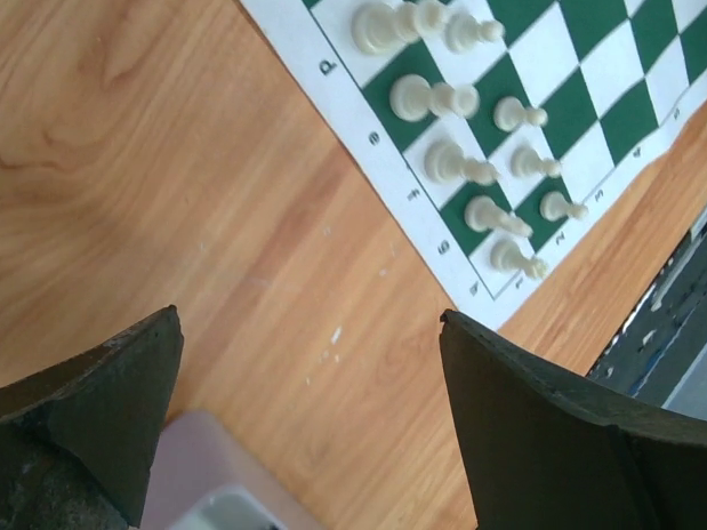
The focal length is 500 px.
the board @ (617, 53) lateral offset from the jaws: Right: 16.5 centimetres
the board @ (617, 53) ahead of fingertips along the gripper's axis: 17.5 centimetres
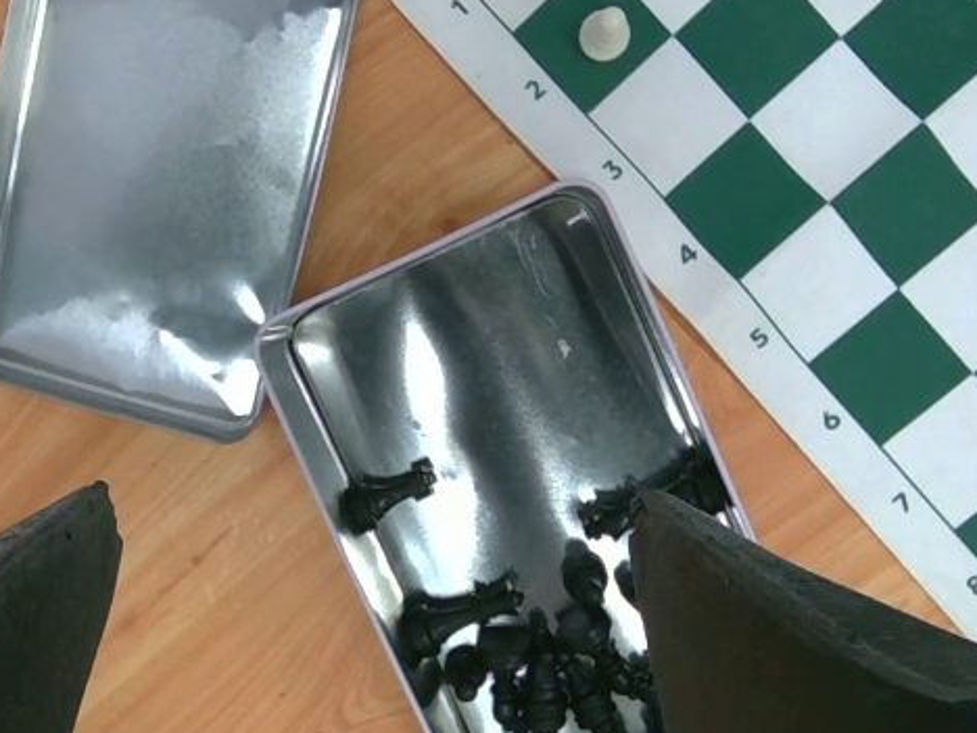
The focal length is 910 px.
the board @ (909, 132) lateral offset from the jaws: Right: 16.9 centimetres
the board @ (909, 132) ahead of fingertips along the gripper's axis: 16.6 centimetres
